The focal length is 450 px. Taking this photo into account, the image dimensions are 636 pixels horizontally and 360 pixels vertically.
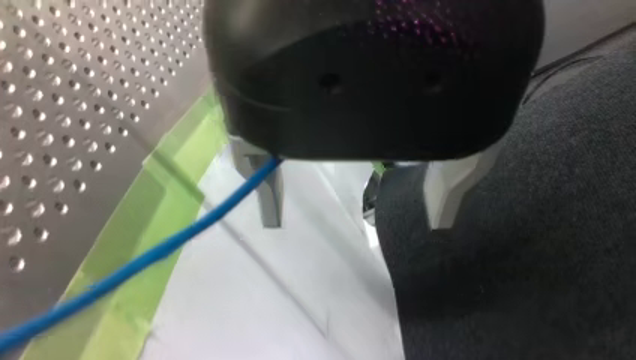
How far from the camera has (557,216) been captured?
1.885 ft

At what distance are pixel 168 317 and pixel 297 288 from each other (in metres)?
0.158

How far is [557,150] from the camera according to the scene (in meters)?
0.611

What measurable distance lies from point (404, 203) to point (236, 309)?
0.442 meters

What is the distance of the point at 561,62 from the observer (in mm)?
1052

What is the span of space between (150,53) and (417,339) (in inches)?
18.45

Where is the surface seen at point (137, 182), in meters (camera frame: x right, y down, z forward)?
(-0.121, -0.008, 0.298)

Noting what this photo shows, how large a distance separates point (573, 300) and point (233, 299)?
408 mm

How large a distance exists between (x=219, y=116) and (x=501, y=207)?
0.401 m

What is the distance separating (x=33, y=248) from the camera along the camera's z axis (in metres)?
0.222

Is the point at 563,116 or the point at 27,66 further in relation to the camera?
the point at 563,116

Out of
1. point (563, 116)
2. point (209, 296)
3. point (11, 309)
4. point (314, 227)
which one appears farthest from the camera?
point (563, 116)

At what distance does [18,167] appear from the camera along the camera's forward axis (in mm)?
233

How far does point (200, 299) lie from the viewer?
30.2cm

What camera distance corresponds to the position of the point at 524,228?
0.591 metres

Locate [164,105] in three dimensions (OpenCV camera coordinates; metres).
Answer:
(-0.124, -0.069, 0.358)

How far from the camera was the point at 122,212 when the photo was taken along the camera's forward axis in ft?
0.910

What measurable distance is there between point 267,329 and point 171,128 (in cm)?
17.2

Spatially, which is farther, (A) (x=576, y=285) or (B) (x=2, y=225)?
(A) (x=576, y=285)

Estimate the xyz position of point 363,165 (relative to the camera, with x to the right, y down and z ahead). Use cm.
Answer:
(6.9, -4.9, 77.6)

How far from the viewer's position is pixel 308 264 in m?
0.455

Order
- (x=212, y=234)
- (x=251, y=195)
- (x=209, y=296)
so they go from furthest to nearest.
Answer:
(x=251, y=195)
(x=212, y=234)
(x=209, y=296)

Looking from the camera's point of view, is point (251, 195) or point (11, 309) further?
point (251, 195)
